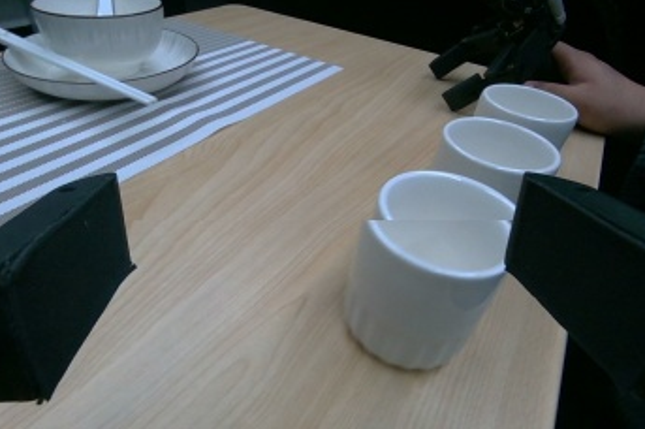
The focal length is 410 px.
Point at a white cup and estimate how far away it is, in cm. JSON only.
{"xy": [497, 104], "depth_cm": 27.4}
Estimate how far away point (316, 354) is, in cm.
19.2
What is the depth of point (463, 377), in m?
0.188
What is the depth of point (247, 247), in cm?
24.5
